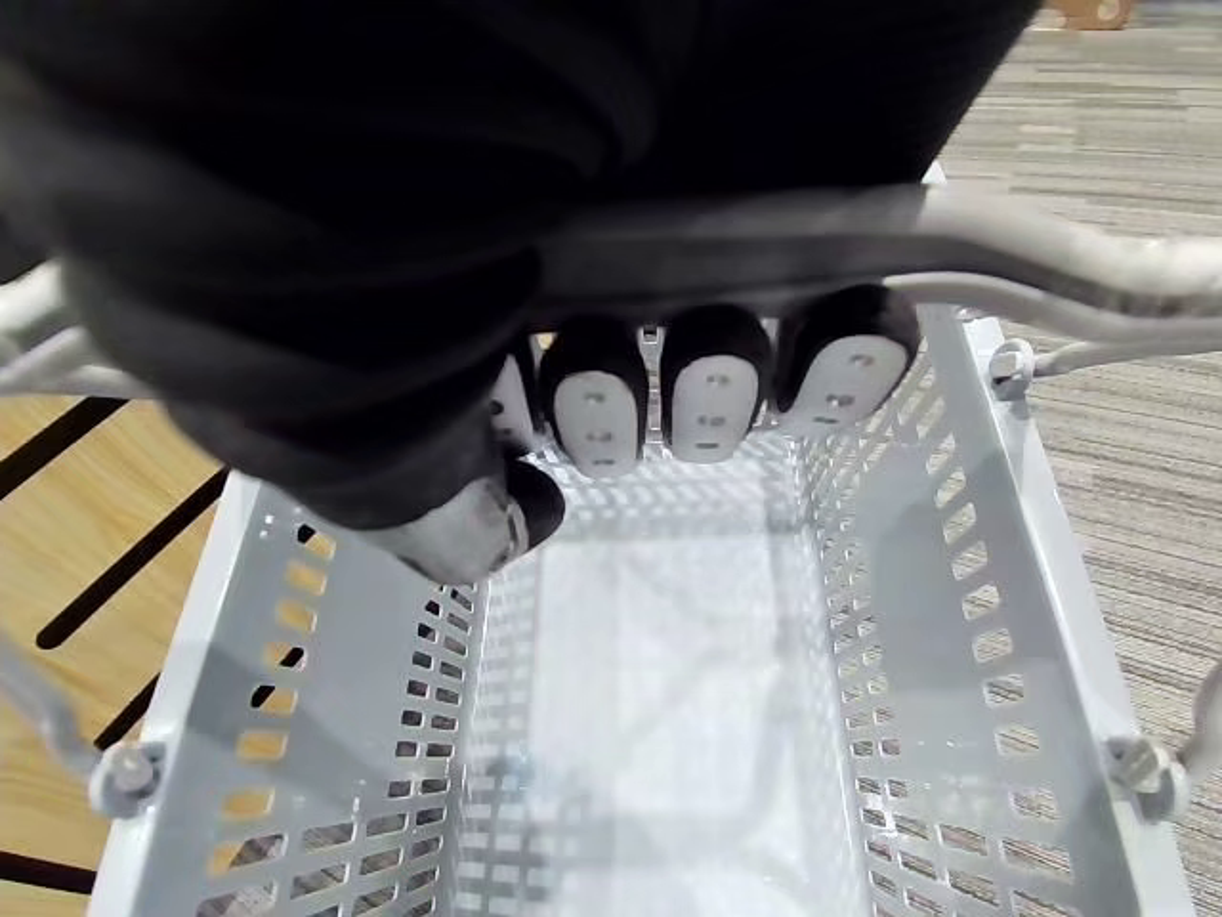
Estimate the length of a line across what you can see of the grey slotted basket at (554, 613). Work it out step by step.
True size ≈ 22.7 cm
Edges: (186, 613), (1096, 613)
Size in the image = 1096 − 186 = 910 px
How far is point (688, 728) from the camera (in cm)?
31.6
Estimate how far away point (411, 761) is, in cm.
26.0
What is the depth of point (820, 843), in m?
0.280
